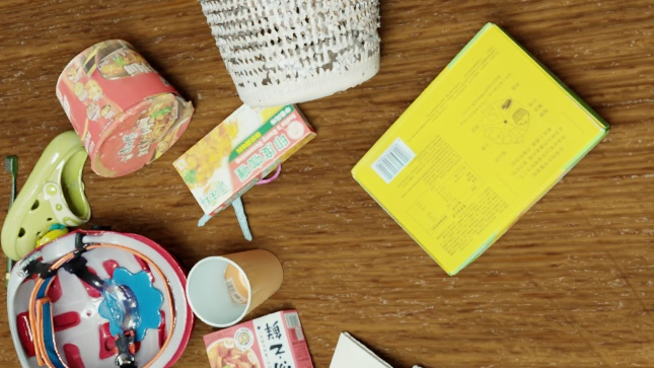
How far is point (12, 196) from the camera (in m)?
1.247
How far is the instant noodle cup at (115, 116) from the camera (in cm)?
108.7
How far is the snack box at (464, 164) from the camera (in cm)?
95.4
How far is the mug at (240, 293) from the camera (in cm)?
106.4
